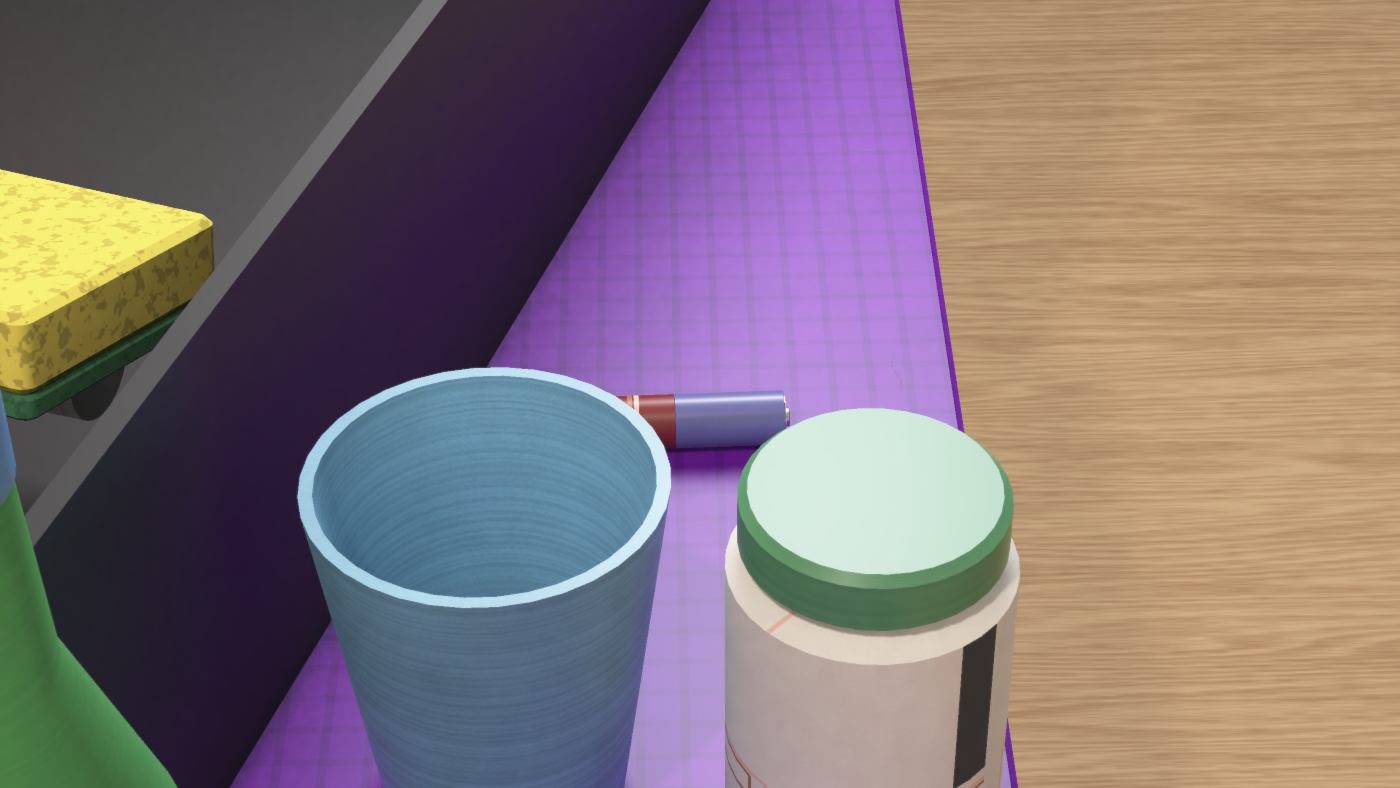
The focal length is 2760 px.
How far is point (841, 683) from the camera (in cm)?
54.8
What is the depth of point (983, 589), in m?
0.548
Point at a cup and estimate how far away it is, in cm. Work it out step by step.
Position in the image: (491, 527)
Opposite edges: (319, 577), (656, 577)
Size in the image = 656 − 319 = 337 px
True size ≈ 7.0 cm
Distance from the camera = focal length × true size / size in the image = 2760 × 7.0 / 337 = 57.3 cm
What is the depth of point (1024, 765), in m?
1.802
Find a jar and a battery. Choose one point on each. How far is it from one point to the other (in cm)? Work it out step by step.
Jar: at (869, 608), depth ≈ 53.8 cm
Battery: at (713, 417), depth ≈ 71.9 cm
Difference in the image plane ≈ 4.6 cm
Depth difference = 71.9 − 53.8 = 18.1 cm
Distance = √(difference in the image plane² + depth difference²) = √(4.6² + 18.1²) = 18.7 cm
